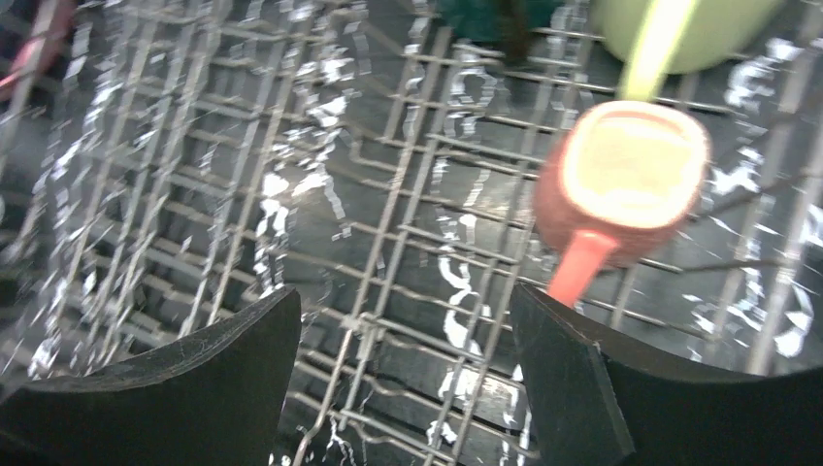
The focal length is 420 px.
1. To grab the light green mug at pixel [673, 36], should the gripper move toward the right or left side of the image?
right
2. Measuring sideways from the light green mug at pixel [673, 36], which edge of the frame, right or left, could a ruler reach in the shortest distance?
right
